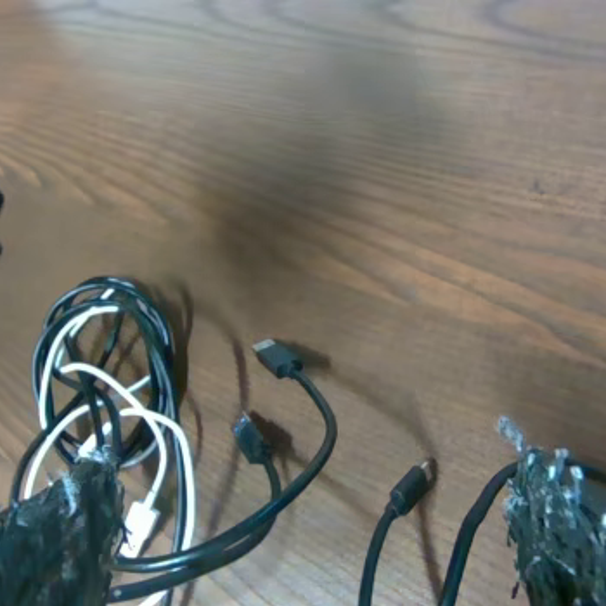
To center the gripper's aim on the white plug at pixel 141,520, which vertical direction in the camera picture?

It has to go down to point at the white plug at pixel 141,520.

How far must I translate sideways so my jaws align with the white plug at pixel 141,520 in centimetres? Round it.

8 centimeters to the left to line up with the white plug at pixel 141,520.

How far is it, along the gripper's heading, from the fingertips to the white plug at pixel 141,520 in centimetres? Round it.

Close to 14 centimeters.

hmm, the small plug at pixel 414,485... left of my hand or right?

Right, that's it.

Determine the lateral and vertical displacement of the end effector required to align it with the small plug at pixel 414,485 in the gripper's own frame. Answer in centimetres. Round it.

The in-plane displacement from the gripper axis to the small plug at pixel 414,485 amounts to 5 centimeters to the right and 10 centimeters down.

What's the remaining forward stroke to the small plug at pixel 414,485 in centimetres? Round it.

Close to 12 centimeters.

